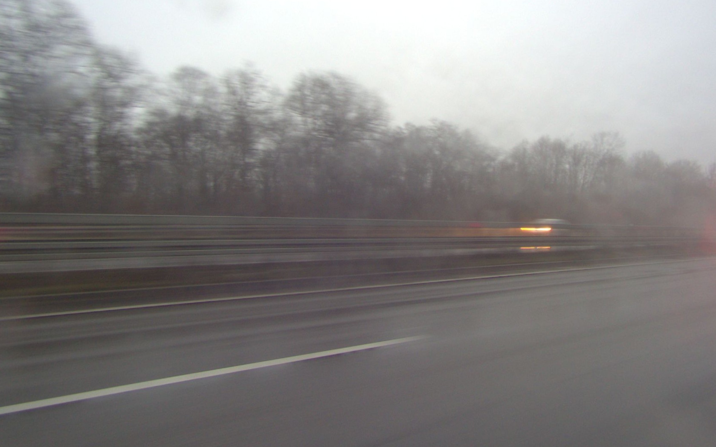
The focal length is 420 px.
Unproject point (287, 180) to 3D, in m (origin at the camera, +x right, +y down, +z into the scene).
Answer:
(-7.53, -4.40, 44.14)

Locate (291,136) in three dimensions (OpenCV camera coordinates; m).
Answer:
(-5.73, -7.21, 35.77)

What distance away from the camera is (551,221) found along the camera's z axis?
53.5 feet

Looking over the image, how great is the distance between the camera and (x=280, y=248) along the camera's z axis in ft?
32.9

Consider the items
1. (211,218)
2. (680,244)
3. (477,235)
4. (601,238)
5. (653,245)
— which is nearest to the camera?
(211,218)

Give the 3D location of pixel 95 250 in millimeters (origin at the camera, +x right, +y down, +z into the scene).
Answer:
(-5050, 498, 7937)

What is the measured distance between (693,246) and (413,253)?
18046 millimetres

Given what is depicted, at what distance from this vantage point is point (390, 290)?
27.5 ft

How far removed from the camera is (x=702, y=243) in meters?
22.8

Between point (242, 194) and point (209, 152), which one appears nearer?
point (242, 194)

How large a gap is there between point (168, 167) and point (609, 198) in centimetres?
6172

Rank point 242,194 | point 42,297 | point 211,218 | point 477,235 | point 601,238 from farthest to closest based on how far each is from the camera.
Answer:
point 242,194, point 601,238, point 477,235, point 211,218, point 42,297

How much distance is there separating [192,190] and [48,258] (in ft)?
101

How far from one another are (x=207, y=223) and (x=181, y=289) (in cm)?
174

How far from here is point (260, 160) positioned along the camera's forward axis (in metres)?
42.2

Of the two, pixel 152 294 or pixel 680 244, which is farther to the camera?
pixel 680 244

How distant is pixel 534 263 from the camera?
14.0 meters

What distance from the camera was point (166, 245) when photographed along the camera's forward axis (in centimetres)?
865

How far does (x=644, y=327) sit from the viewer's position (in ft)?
20.0

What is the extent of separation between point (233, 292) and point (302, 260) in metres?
2.41

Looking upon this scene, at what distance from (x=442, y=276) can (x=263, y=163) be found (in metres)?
34.7

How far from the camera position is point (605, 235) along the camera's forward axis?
58.5ft

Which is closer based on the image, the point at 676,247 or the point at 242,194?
the point at 676,247
